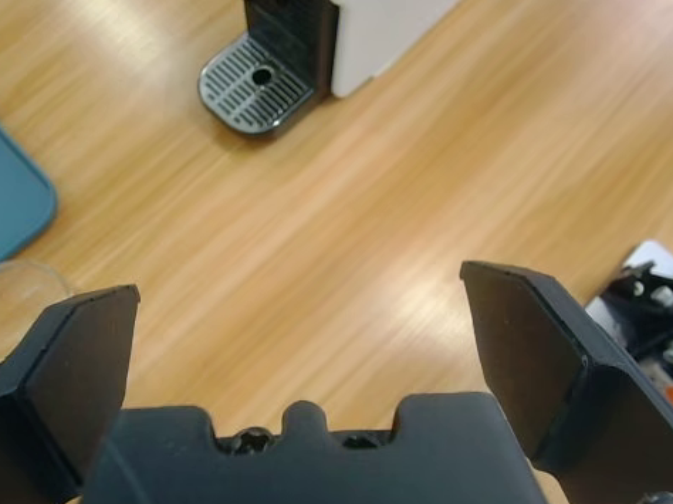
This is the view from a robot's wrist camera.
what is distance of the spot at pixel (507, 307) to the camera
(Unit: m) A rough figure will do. roughly 0.10 metres
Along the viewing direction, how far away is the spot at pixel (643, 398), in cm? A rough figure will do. roughly 7 centimetres
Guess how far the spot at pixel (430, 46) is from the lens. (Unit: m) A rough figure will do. roughly 0.43 metres
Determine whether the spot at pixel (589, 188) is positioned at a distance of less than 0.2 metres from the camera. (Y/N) N
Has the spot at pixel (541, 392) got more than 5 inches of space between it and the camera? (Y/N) N
